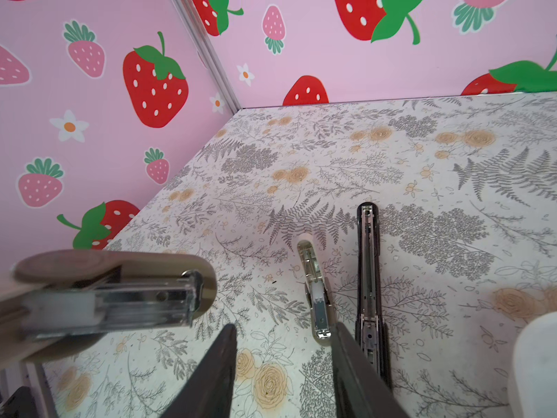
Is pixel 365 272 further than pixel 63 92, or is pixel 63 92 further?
pixel 63 92

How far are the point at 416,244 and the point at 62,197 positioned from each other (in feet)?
2.270

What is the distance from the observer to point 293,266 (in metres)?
0.331

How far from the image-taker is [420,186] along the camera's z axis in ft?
1.097

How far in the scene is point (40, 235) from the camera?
51.1cm

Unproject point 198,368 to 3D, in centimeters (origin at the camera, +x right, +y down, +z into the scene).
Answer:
(-2.4, 4.4, 7.1)

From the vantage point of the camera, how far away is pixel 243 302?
0.327 meters

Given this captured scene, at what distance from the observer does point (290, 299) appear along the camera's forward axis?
305 millimetres

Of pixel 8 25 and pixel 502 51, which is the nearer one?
pixel 502 51

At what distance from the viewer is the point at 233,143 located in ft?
2.114

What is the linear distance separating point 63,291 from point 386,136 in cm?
46.8

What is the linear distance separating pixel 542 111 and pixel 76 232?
0.909 m

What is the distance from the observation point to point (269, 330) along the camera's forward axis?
0.290 m

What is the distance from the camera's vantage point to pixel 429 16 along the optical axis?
15.54 inches

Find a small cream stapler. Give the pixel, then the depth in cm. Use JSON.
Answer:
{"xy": [116, 264], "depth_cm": 9.2}

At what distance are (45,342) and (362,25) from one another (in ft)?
1.952

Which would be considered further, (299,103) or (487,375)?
(299,103)

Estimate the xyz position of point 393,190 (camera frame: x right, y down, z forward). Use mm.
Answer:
(173, -27, 347)
